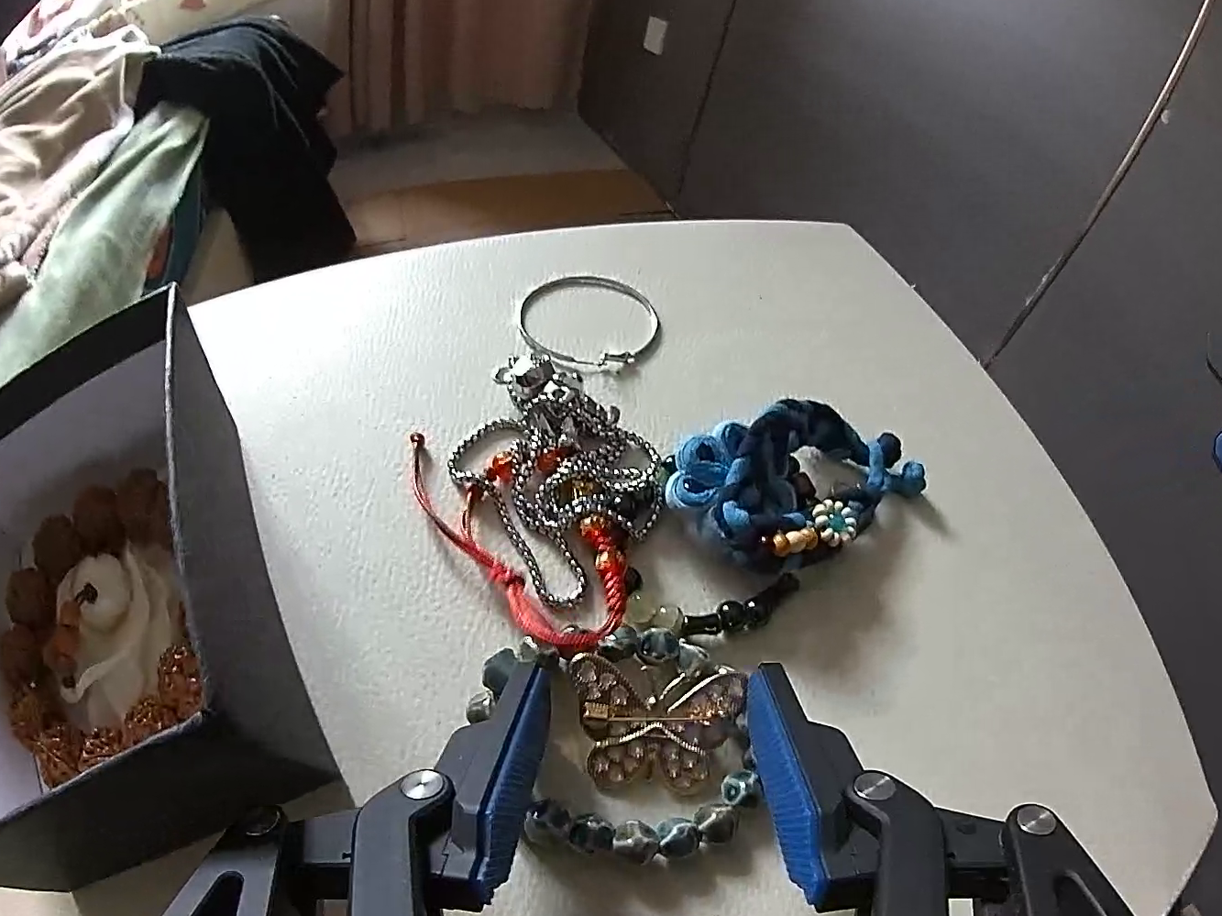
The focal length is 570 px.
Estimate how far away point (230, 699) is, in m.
0.065
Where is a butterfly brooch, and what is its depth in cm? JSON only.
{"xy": [664, 733], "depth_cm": 12.4}
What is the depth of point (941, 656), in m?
0.148
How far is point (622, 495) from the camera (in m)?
0.149
